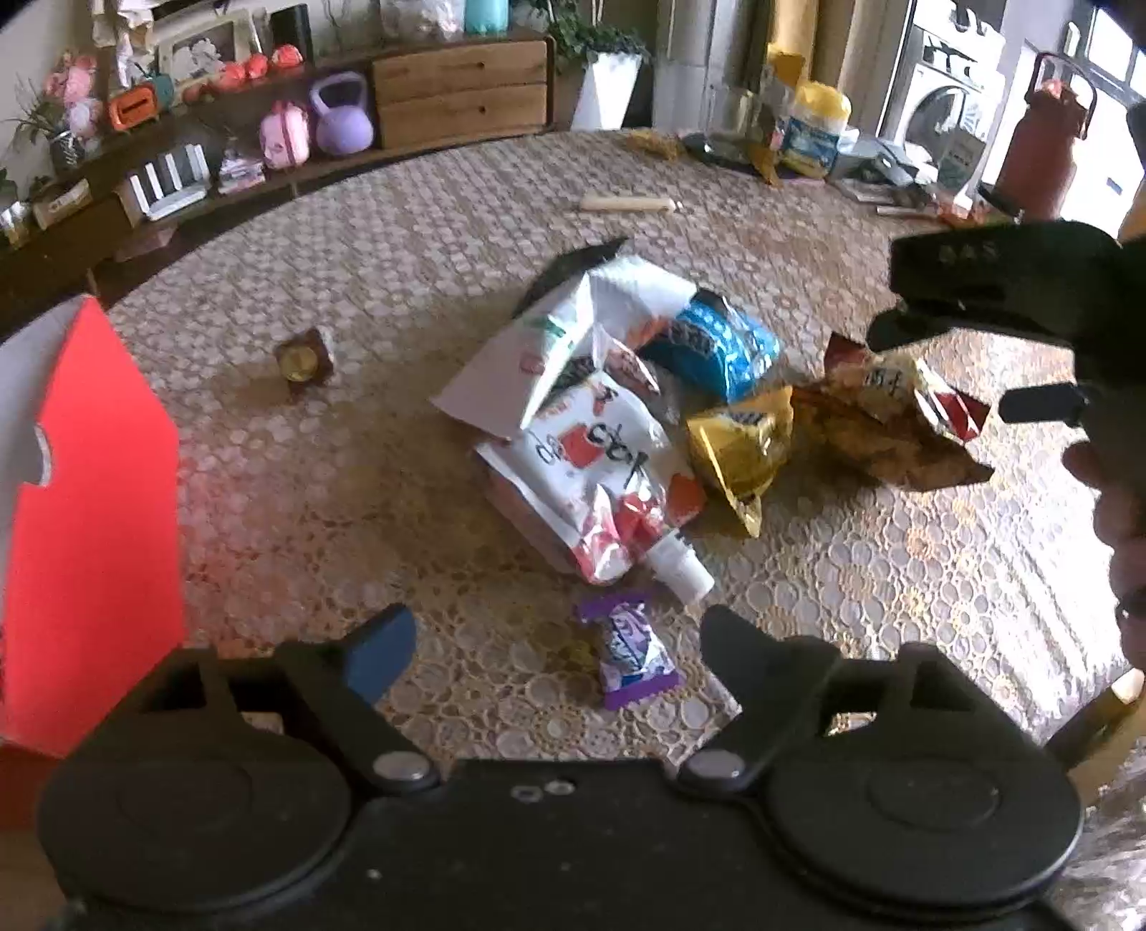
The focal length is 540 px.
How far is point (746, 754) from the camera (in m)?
0.062
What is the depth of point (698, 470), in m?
0.219
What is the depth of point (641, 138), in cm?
50.0
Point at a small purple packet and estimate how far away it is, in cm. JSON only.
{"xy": [638, 667], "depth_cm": 18.7}
